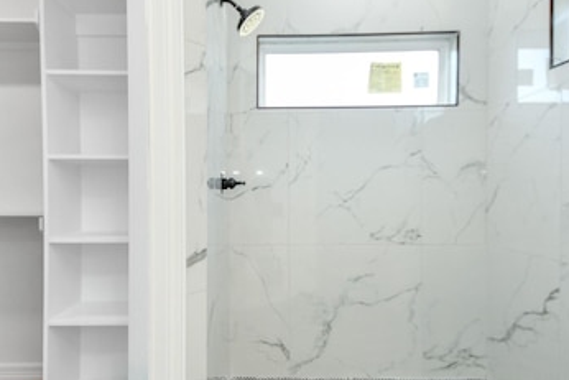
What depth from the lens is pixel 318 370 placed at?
7.73 ft

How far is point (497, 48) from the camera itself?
2280 mm

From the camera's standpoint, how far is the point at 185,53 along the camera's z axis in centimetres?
114

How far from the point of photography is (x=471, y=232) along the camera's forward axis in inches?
93.6

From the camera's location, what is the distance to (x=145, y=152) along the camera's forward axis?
1.10 meters

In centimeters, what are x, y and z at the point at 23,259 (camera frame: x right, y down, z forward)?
(-145, 38, 243)

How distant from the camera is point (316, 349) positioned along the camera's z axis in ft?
7.74

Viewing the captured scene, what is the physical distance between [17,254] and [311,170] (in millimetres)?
1681

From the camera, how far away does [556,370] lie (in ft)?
5.99

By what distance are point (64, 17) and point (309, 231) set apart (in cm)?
150

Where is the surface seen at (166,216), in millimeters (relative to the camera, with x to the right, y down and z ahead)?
(-289, 65, 1092)

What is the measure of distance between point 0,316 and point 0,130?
3.36ft

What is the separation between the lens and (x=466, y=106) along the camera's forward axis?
237 cm

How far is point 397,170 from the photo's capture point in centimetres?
236

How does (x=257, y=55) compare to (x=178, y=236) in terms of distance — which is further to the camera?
(x=257, y=55)

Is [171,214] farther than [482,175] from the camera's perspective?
No

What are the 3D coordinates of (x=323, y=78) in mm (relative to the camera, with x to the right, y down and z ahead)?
(199, -592, 2437)

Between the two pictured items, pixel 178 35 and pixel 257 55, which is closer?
pixel 178 35

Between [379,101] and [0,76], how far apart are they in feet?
6.66

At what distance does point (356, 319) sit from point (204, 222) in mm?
1333

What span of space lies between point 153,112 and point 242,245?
1.35 meters
